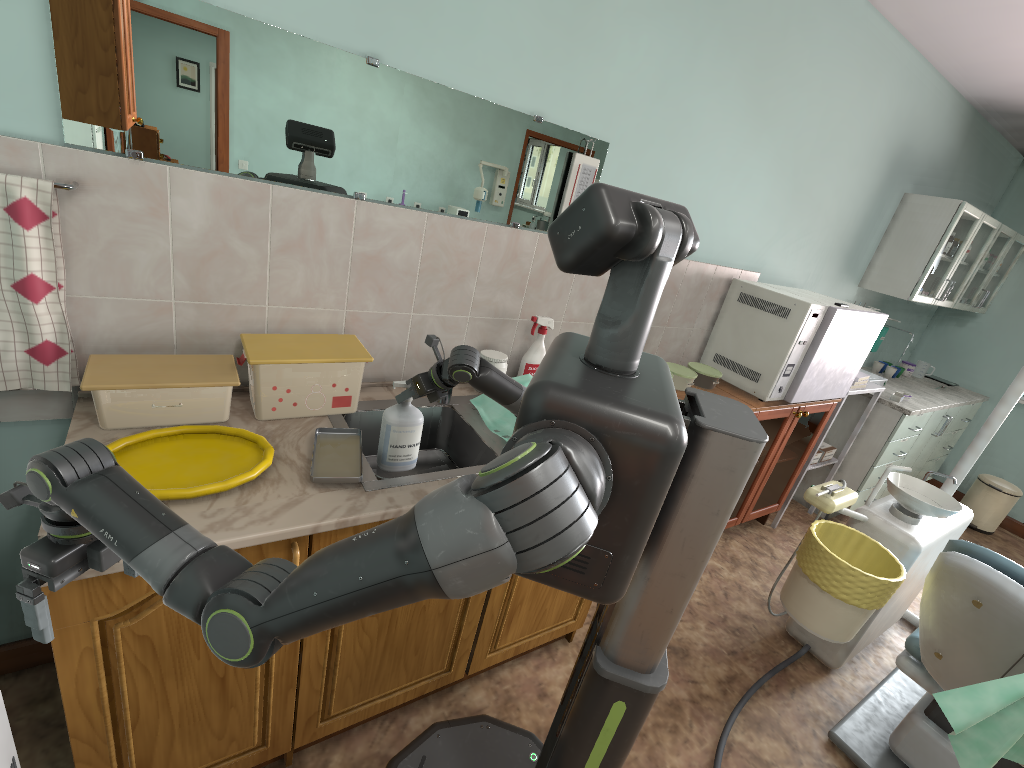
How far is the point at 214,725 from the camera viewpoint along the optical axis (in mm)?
1067

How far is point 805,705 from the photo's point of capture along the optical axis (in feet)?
6.034

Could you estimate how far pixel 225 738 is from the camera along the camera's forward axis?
43.35 inches

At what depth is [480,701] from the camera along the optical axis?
1573 mm

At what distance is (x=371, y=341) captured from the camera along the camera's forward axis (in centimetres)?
148.3

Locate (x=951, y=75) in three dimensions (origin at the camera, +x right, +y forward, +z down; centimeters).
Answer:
(223.3, 247.4, -156.7)

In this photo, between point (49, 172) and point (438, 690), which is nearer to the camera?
point (49, 172)

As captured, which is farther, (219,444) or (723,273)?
(723,273)

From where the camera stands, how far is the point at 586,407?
52.6 cm

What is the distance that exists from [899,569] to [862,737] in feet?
2.488

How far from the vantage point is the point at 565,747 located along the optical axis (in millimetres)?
807

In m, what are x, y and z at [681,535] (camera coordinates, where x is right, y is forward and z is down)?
(0.220, 0.633, 0.197)

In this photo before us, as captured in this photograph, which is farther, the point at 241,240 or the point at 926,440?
the point at 926,440

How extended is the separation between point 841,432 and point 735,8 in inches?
98.80

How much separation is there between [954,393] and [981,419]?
20.40 inches

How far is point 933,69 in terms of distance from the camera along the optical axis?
2434 mm

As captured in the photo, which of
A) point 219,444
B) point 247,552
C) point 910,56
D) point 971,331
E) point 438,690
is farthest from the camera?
point 971,331

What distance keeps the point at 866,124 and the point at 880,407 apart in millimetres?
1578

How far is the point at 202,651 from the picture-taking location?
37.96 inches

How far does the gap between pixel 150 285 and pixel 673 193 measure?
172.0 cm

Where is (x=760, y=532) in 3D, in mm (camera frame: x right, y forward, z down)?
(1460, 2862, 873)

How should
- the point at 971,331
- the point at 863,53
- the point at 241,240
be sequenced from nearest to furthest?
the point at 241,240
the point at 863,53
the point at 971,331

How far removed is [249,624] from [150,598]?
530 millimetres
